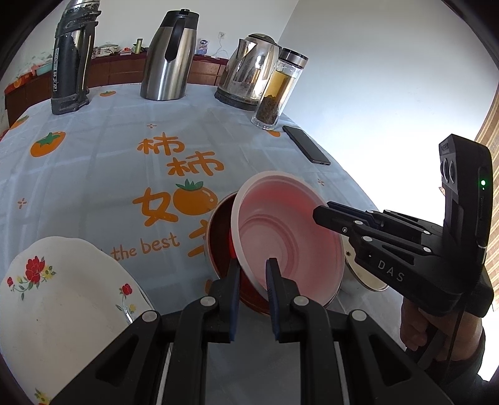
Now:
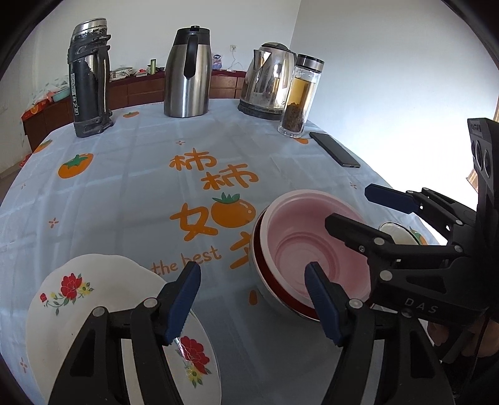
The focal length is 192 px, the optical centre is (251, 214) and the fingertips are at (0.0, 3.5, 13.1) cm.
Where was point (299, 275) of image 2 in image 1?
[261, 261]
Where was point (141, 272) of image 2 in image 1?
[100, 257]
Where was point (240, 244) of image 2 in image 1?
[200, 232]
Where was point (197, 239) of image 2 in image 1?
[157, 224]
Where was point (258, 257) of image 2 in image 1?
[214, 246]
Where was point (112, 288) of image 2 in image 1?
[73, 272]
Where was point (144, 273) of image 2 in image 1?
[103, 258]
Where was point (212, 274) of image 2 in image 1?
[170, 261]
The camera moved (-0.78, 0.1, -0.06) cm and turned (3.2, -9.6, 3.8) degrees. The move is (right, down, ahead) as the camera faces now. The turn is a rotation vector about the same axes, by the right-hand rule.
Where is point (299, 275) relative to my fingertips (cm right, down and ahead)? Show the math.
Same point in image 1: (261, 261)
Lens distortion: small
With the camera's turn undone = (261, 261) rotated by (-3.2, 9.6, -3.8) degrees = (298, 272)
Disparity in y = 272 - 275 = -3 px, too small to triangulate
Estimated depth ≈ 18.2 cm
Right of the camera ≈ 4.8 cm
Down from the camera ≈ 6.2 cm
Offset = (right, down, depth) - fingertips = (4.8, 6.2, 18.2) - (0.0, 3.5, 13.1) = (4.8, 2.7, 5.1) cm
Between the fingers? no
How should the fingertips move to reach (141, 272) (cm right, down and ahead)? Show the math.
Same point in image 1: (100, 257)
Lens distortion: too large to triangulate
Estimated depth ≈ 12.3 cm
Right of the camera ≈ -8.3 cm
Down from the camera ≈ 4.4 cm
Offset = (right, down, depth) - fingertips = (-8.3, 4.4, 12.3) - (0.0, 3.5, 13.1) = (-8.3, 0.9, -0.8) cm
Between the fingers? no
